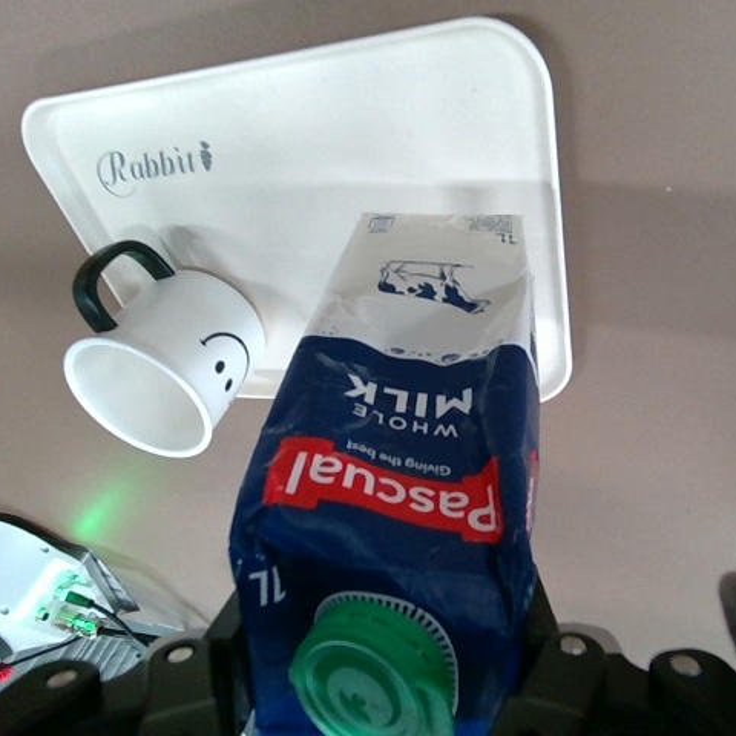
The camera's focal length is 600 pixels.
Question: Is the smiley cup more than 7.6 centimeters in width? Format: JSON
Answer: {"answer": true}

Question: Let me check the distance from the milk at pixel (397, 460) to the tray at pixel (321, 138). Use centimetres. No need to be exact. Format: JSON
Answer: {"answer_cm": 23}

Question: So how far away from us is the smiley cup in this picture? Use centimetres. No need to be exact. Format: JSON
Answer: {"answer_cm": 33}

